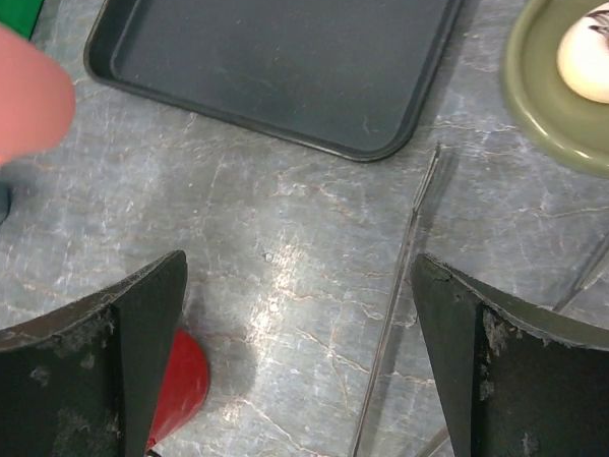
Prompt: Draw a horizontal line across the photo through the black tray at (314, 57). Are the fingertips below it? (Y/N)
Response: Y.

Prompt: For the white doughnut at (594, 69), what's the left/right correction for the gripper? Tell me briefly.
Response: Approximately 0.196 meters to the right.

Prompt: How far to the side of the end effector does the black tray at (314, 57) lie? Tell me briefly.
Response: Close to 0.016 meters to the right.

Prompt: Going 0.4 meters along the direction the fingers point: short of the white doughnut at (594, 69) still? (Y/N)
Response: N.

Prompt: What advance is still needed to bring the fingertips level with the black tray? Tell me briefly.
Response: Around 0.249 meters to go.

